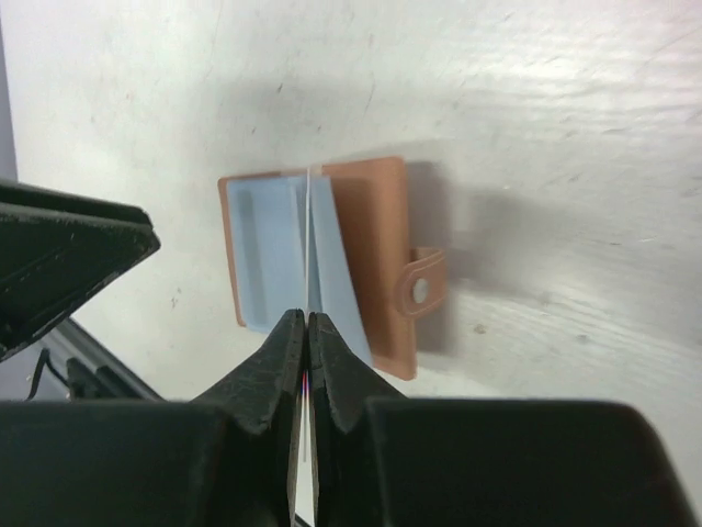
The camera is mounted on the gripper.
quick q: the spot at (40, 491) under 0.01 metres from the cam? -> no
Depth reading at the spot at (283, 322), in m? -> 0.128 metres
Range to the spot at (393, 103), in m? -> 0.233 metres
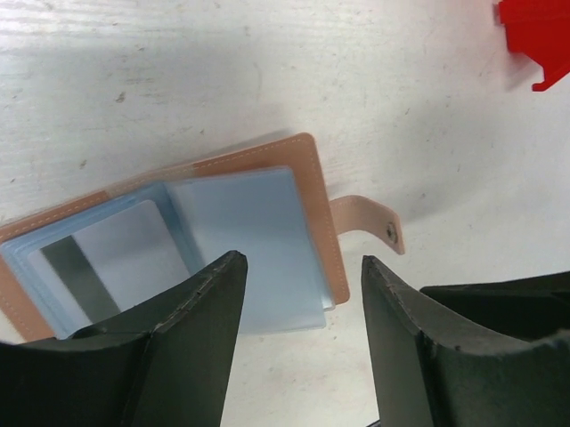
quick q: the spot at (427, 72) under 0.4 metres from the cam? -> yes
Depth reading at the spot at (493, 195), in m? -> 0.314 metres
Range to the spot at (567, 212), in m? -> 0.379 metres
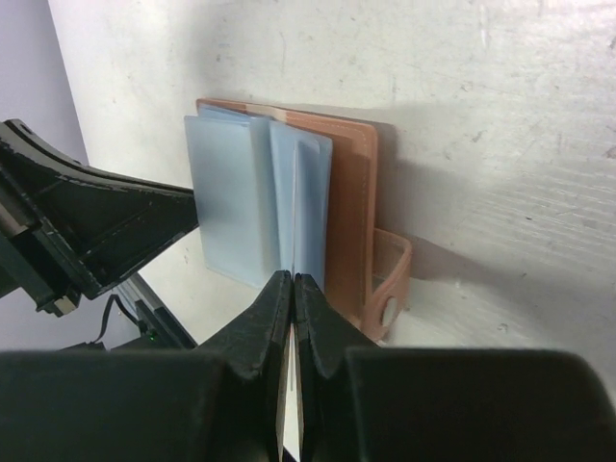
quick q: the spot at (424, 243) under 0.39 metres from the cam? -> yes
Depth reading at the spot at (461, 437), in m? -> 0.030 metres
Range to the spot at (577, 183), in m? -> 0.112 metres
